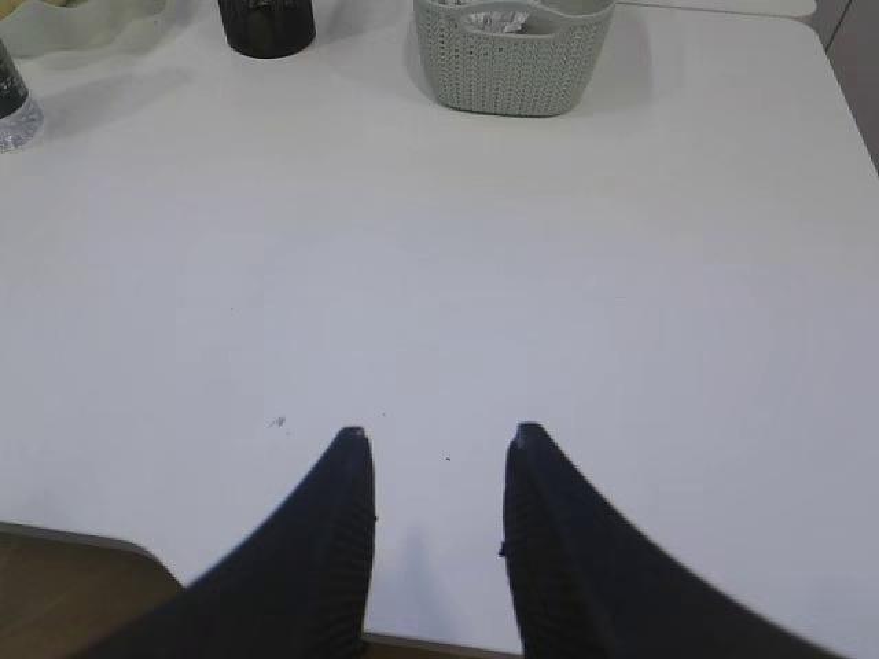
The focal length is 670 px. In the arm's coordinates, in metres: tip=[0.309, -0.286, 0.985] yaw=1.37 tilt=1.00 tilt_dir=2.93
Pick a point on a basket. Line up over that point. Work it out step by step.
Basket: at (515, 62)
Going straight down, the gripper lands at: (416, 621)
Gap right in the picture ≈ 0.071 m
Gap up in the picture ≈ 0.371 m
Picture right, in the arm's axes = (cos(yaw), sin(yaw)) = (cos(1.37), sin(1.37)) = (0.199, 0.980)
Picture up, in the arm's axes = (-sin(yaw), cos(yaw)) = (-0.980, 0.199)
Move = gap right × picture right + gap up × picture up = 0.071 × (0.199, 0.980) + 0.371 × (-0.980, 0.199) = (-0.349, 0.143) m
New position = tip + move = (0.309, -0.286) + (-0.349, 0.143) = (-0.040, -0.143) m
Length of the move = √((-0.349)² + 0.143²) = 0.377 m
Already lined up (within 0.02 m)? 0.377 ≥ 0.02, so no
